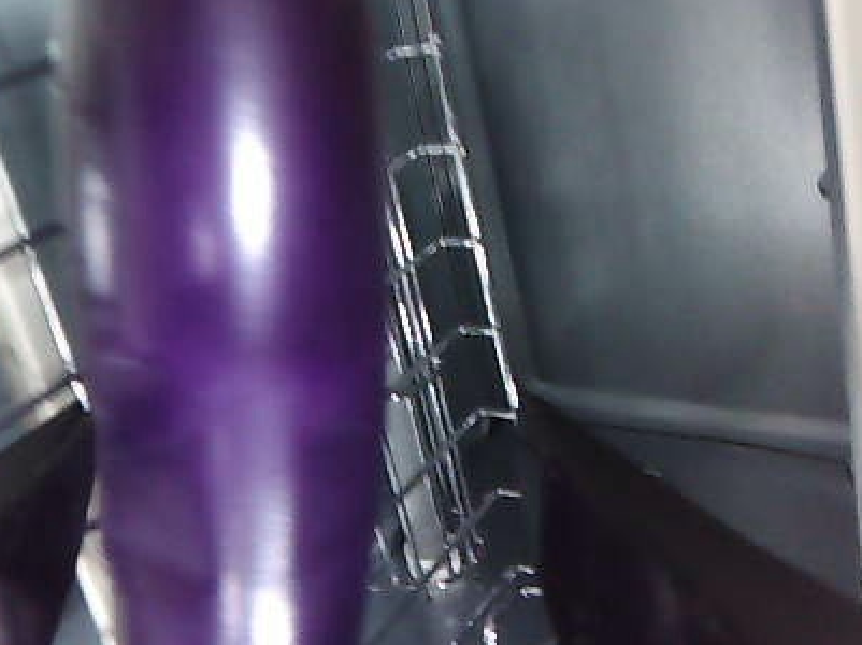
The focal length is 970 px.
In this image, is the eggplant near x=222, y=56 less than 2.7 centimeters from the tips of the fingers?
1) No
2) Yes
1)

